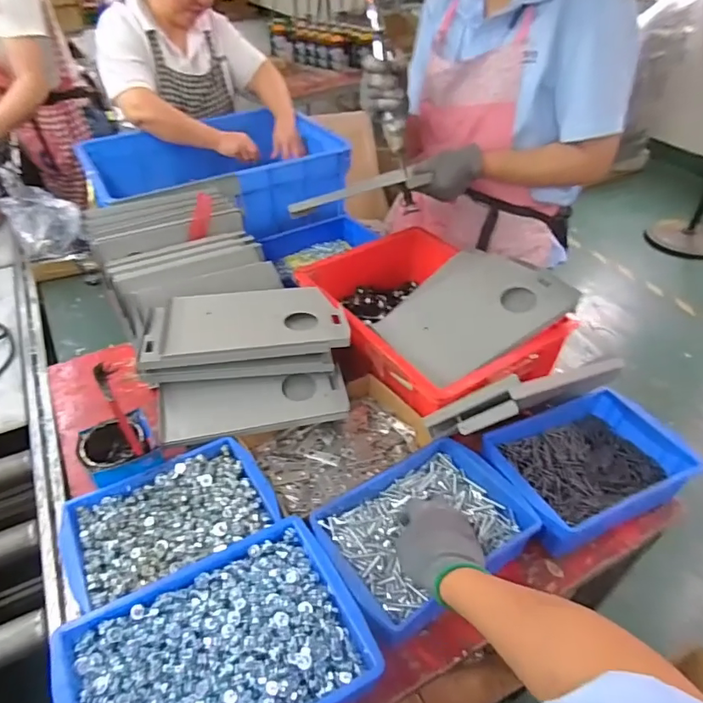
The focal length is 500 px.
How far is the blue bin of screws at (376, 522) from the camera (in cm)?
65.7
